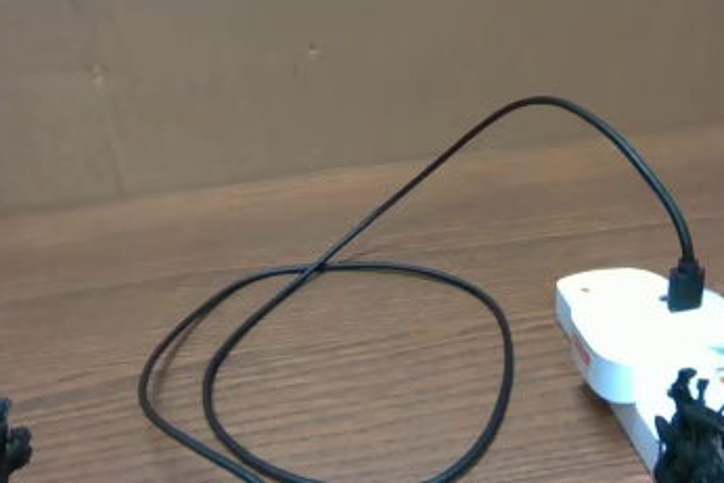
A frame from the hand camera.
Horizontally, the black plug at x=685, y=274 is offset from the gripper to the right.
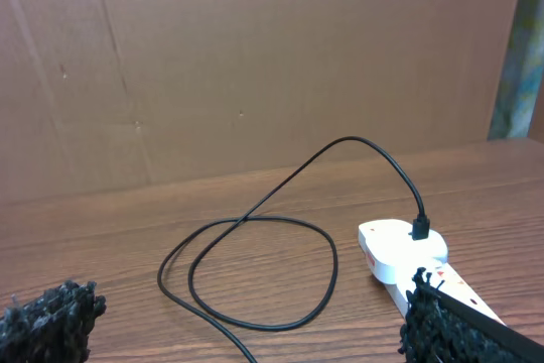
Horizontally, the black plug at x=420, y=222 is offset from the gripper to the right.
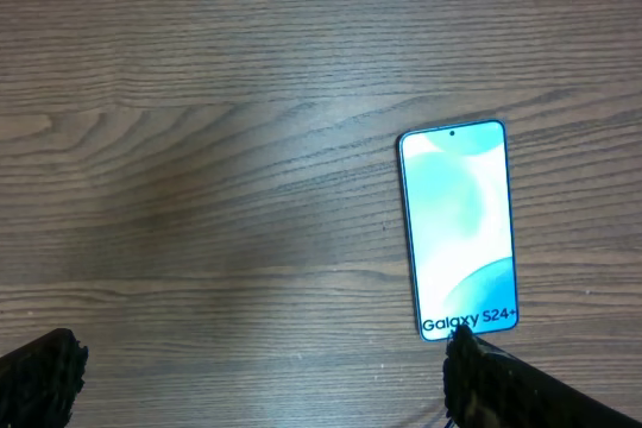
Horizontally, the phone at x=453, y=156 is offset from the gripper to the right.
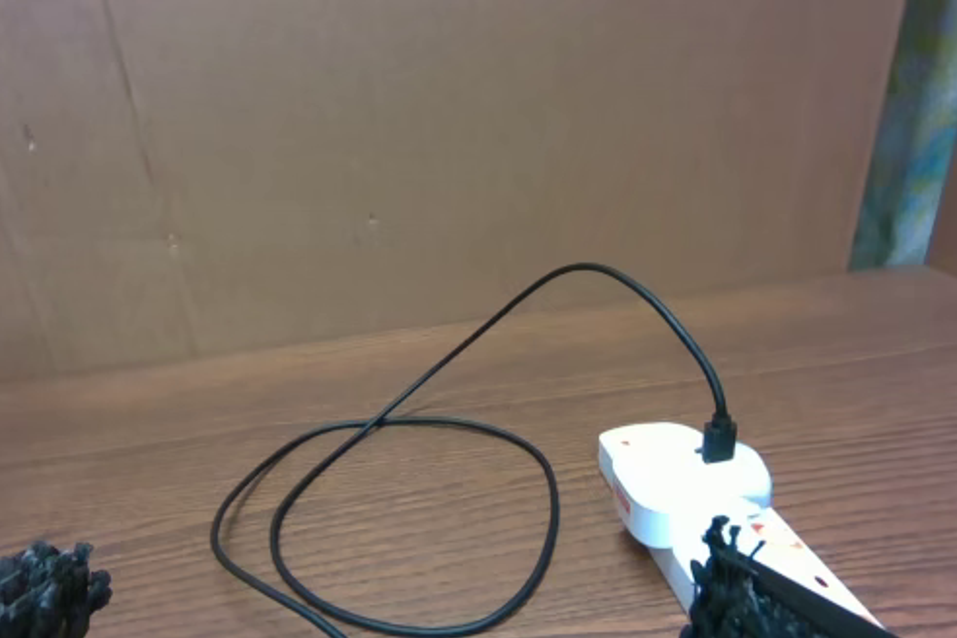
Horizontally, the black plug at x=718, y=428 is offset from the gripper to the right.
